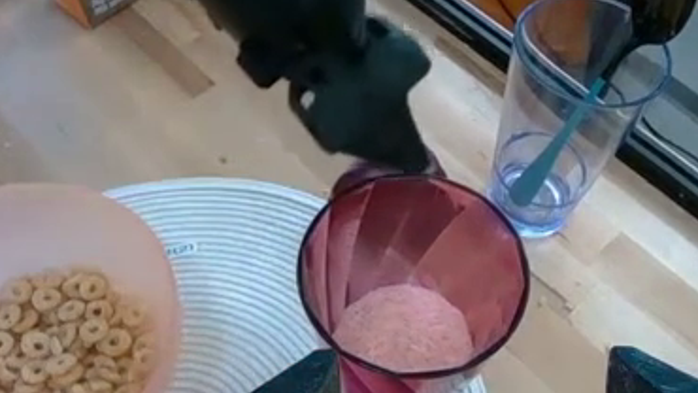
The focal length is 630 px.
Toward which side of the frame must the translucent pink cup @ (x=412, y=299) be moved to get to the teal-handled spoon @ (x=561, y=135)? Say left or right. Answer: right
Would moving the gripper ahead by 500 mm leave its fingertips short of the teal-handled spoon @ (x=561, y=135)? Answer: no
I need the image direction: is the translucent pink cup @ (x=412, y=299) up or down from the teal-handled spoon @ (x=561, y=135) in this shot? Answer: down
